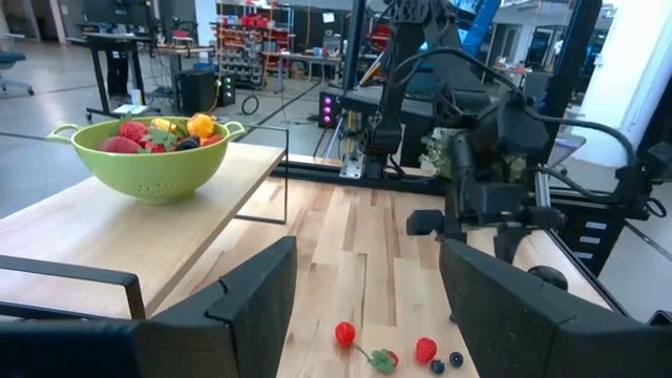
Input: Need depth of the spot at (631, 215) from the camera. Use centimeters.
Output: I'd estimate 79.0 centimeters.
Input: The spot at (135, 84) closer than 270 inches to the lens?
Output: yep
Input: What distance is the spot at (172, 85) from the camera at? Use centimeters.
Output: I'd say 350.6 centimeters.
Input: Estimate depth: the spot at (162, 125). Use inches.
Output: Approximately 15.3 inches.
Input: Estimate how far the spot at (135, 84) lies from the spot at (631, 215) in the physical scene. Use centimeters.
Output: My estimate is 404.4 centimeters.
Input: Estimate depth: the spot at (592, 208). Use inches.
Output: 30.9 inches from the camera.
